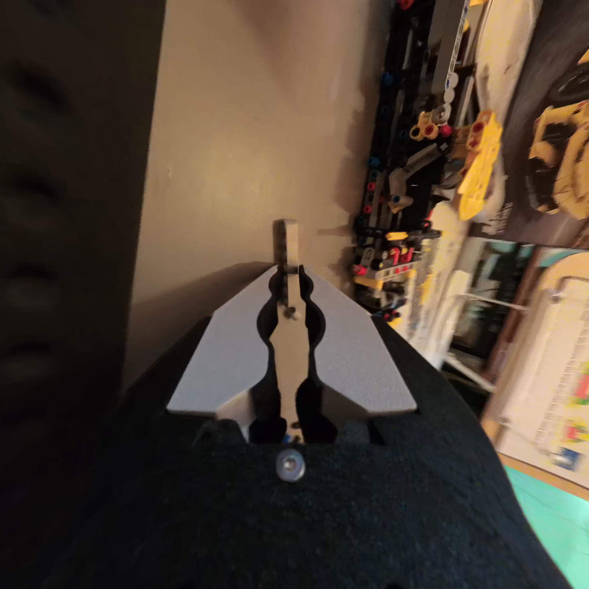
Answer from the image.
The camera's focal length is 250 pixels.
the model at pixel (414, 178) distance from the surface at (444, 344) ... 46.1 cm
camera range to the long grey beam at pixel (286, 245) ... 14.7 cm
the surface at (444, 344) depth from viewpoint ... 53.6 cm
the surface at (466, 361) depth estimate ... 189.4 cm
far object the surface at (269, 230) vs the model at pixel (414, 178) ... the model at pixel (414, 178)
